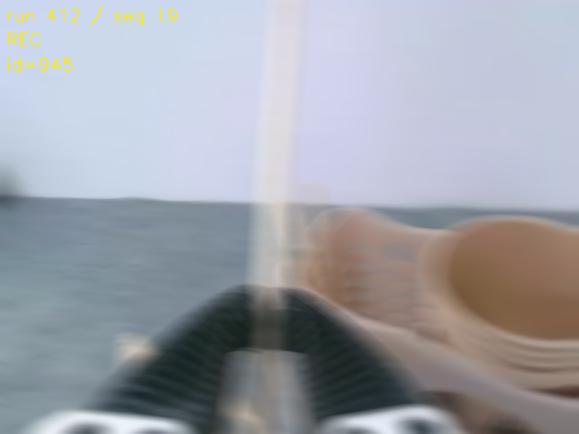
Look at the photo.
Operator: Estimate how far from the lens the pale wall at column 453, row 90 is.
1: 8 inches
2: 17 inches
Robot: 2
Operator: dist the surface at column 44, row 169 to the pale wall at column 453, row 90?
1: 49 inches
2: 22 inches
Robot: 2
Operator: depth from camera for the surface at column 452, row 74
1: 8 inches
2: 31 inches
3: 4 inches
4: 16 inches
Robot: 4
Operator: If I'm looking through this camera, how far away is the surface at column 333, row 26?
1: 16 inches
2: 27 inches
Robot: 1
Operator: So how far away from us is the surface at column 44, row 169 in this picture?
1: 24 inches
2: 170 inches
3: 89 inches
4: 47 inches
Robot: 1
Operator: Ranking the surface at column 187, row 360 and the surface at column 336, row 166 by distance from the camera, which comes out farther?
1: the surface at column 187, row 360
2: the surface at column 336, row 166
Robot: 2
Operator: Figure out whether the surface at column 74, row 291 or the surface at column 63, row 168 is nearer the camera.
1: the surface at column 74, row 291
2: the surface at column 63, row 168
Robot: 1
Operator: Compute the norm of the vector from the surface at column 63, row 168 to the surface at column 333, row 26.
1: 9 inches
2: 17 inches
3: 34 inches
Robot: 2
